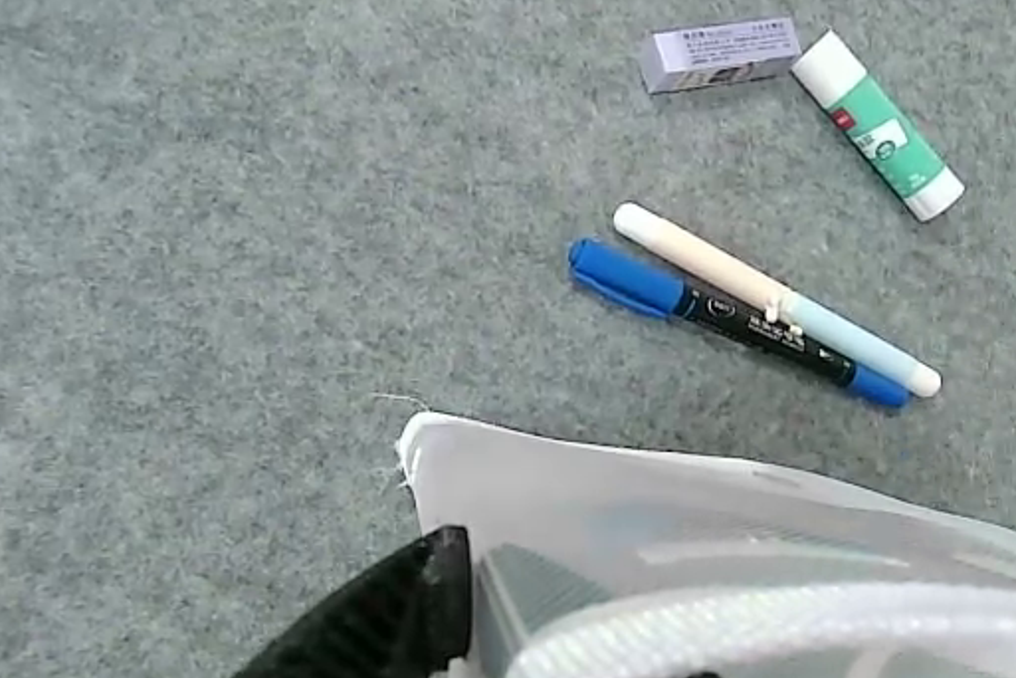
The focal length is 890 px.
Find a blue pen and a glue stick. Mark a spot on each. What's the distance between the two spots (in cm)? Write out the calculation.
Blue pen: at (612, 272), depth ≈ 29.3 cm
Glue stick: at (832, 74), depth ≈ 32.2 cm
Difference in the image plane ≈ 11.0 cm
Depth difference = 32.2 - 29.3 = 2.9 cm
Straight-line distance = √(difference in the image plane² + depth difference²) = √(11.0² + 2.9²) = 11.4 cm
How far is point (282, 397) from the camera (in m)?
0.262
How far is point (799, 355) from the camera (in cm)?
31.2
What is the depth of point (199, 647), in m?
0.249
